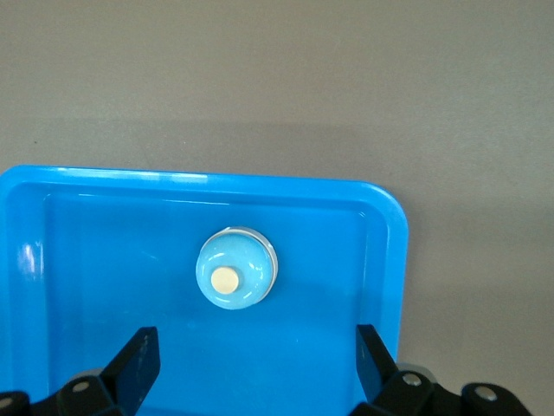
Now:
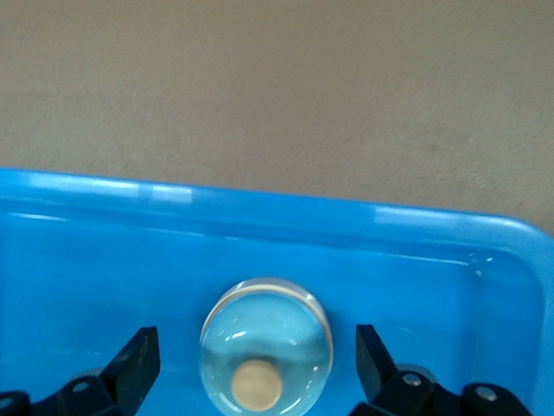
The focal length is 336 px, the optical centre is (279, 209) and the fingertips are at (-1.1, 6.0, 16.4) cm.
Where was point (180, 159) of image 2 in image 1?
[180, 156]
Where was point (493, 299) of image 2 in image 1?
[369, 234]
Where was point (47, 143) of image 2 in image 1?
[99, 150]
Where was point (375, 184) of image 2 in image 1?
[300, 165]
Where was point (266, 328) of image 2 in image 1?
[233, 252]
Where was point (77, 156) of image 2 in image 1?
[118, 157]
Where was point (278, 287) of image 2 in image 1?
[242, 230]
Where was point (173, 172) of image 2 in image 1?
[177, 164]
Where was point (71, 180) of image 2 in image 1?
[116, 172]
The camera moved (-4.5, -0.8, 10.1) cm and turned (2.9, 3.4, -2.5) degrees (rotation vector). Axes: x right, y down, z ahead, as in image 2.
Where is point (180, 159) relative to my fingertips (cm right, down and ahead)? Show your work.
In image 1: (180, 156)
Lens distortion: small
With the camera's turn undone = (180, 156) rotated by (-2.9, -3.4, 2.5) degrees = (161, 168)
Shift in x = 161 - 180 = -19 px
Pixels from centre = 161 - 279 = -118 px
Depth = (focal length * move right - pixels from centre * move ahead) / shift = (336 * (-4.5) - (-118) * 10.1) / (-19) = (-1512 - (-1191.8)) / (-19) = -320.2 / (-19) = 16.9 cm
Right of the camera = (x - centre x) * depth / focal length = (180 - 279) * 16.9 / 336 = -5.0 cm
Down from the camera = (y - centre y) * depth / focal length = (159 - 209) * 16.9 / 336 = -2.5 cm
From the fingertips = (right, down, depth) - fingertips = (-5.0, -2.5, 16.9) - (-1.1, 6.0, 16.4) = (-3.9, -8.5, 0.5) cm
If I closed now, would that point be between the fingertips? no
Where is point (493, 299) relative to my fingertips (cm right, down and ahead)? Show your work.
In image 1: (369, 234)
Lens distortion: small
With the camera's turn undone = (369, 234) rotated by (-2.9, -3.4, 2.5) degrees = (347, 254)
Shift in x = 347 - 493 = -146 px
Pixels from centre = 347 - 279 = 68 px
Depth = (focal length * move right - pixels from centre * move ahead) / shift = (336 * (-4.5) - 68 * 10.1) / (-146) = (-1512 - 686.8) / (-146) = -2198.8 / (-146) = 15.1 cm
Right of the camera ~ 9.8 cm
Down from the camera ~ 4.1 cm
From the fingertips = (right, down, depth) - fingertips = (9.8, 4.1, 15.1) - (-1.1, 6.0, 16.4) = (10.9, -1.9, -1.3) cm
If I closed now, would that point be between the fingertips? no
